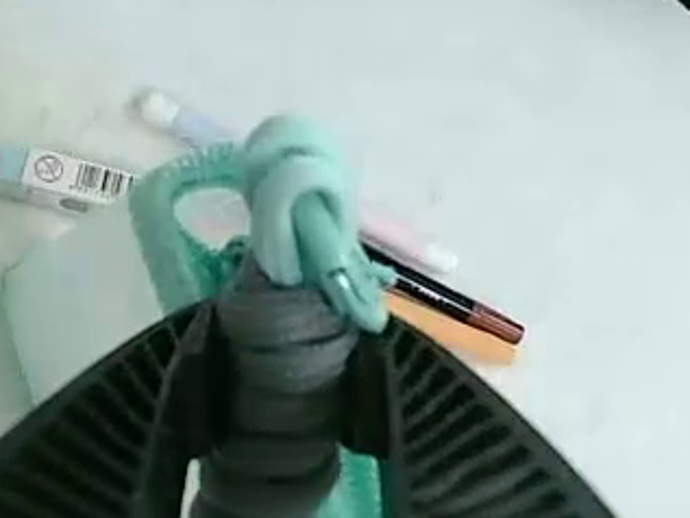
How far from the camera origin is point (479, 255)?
416 millimetres

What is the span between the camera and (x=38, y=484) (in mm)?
100

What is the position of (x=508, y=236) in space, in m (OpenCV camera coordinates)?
(0.070, -0.010, 0.425)

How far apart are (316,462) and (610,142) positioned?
361 mm

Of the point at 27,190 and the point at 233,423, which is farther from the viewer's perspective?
the point at 27,190

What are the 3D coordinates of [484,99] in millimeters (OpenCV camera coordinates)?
(63, -72, 441)

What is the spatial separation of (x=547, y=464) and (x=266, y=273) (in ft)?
0.15

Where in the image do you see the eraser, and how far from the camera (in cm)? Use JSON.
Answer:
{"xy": [66, 175], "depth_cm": 35.4}

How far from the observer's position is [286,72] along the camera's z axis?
406mm

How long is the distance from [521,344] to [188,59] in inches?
7.11

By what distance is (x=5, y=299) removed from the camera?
0.34m

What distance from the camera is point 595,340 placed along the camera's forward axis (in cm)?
42.7

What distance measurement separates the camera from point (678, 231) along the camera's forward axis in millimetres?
461

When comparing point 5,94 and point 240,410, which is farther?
point 5,94

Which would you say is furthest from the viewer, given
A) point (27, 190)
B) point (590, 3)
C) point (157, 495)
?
point (590, 3)

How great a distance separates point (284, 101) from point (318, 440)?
0.28 meters

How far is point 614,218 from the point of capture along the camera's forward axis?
0.45 m

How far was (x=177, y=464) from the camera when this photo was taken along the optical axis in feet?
0.38
